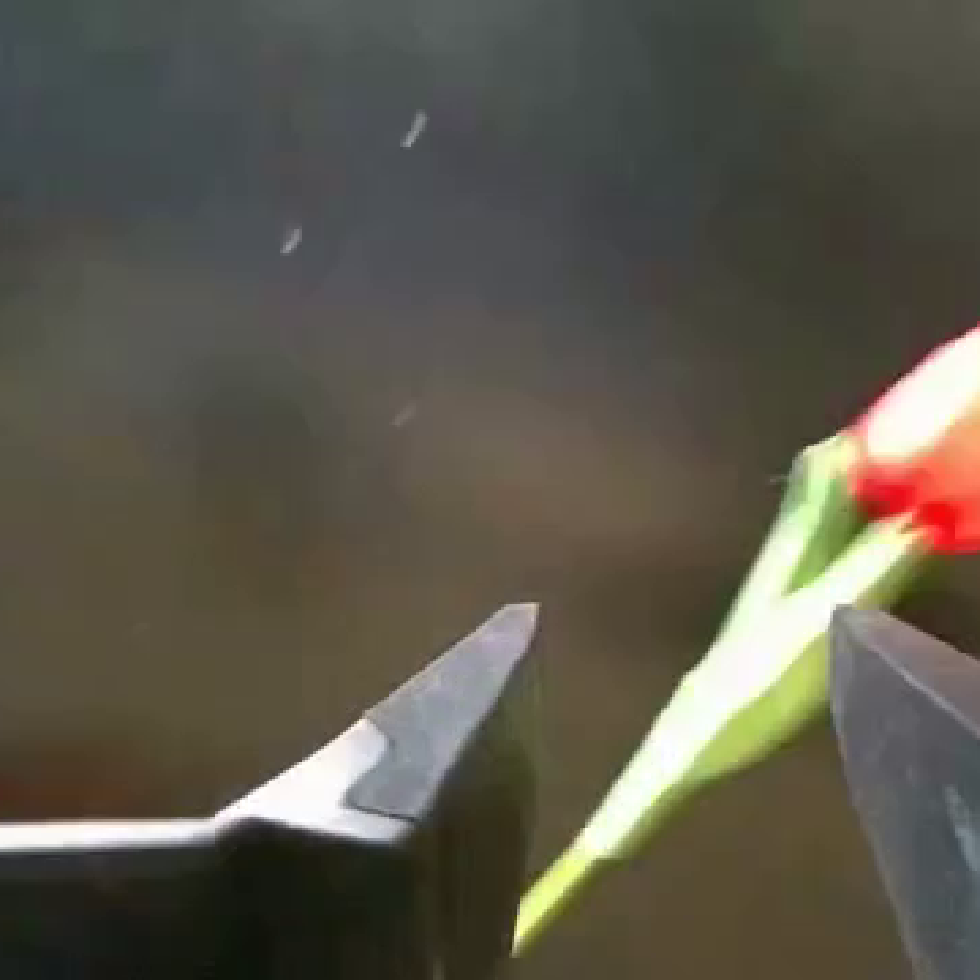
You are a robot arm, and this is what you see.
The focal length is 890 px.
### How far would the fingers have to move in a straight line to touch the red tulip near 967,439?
~4.2 in

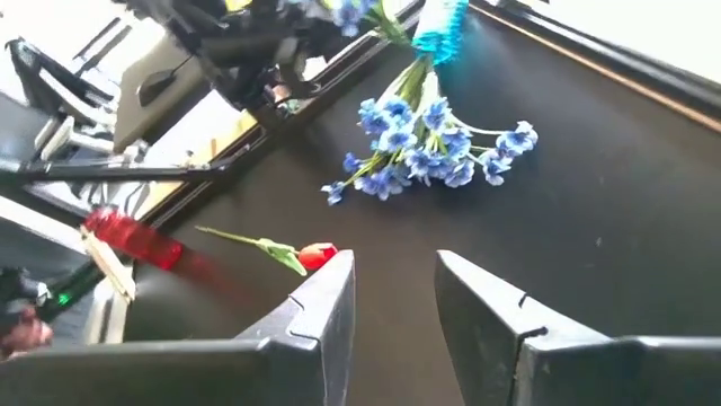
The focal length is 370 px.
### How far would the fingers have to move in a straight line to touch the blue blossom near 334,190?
~15.4 in

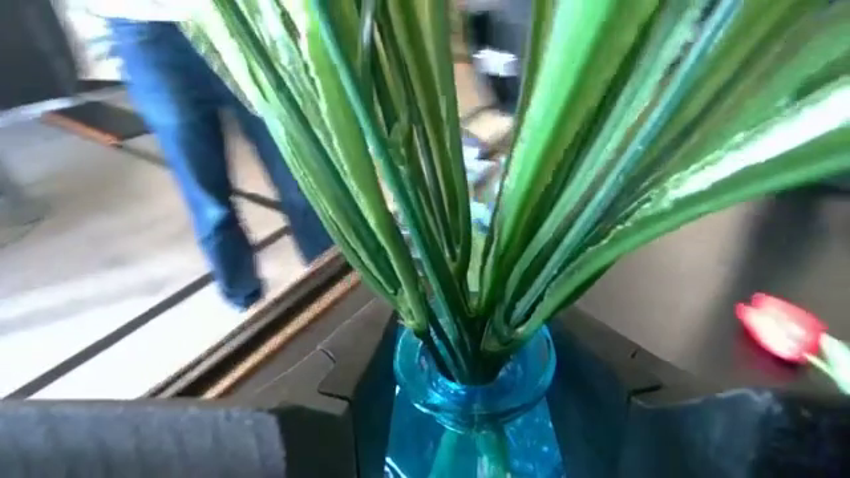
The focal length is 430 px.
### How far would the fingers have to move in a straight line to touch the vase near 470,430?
~1.1 in

